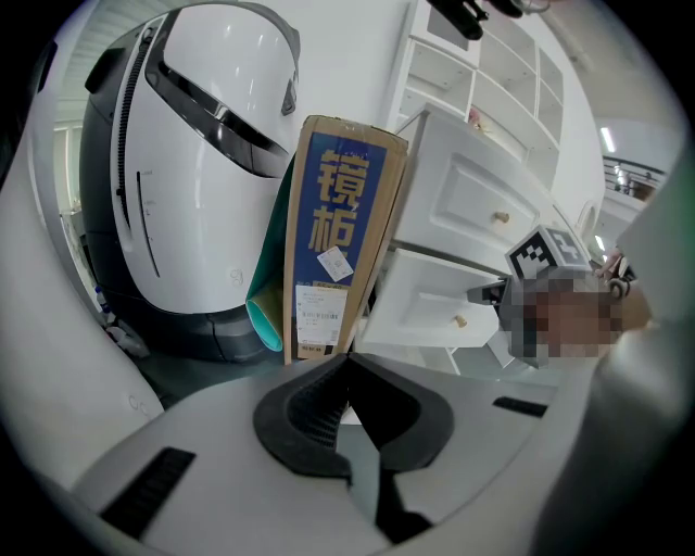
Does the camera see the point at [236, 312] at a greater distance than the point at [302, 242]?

yes

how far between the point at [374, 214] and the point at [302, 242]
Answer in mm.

121 mm

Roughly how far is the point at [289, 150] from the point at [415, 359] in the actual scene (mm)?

901 mm

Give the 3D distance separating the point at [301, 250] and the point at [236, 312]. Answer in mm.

314 mm

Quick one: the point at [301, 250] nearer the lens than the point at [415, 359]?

yes

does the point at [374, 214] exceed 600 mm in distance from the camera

no

